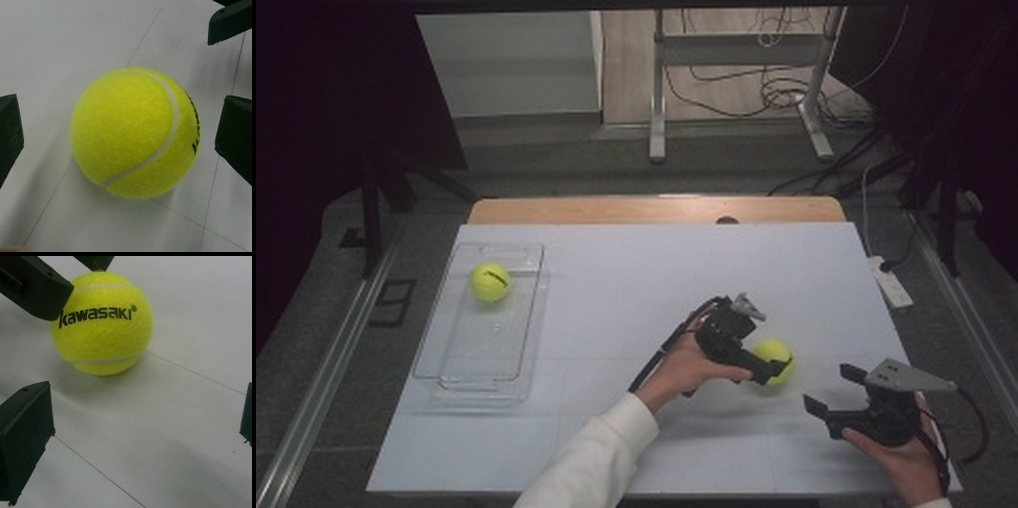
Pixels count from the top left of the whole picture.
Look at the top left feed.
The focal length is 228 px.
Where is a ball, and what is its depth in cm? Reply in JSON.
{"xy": [134, 130], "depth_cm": 9.0}
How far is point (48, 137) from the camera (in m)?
0.14
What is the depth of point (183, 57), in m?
0.21
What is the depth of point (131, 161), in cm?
9.2
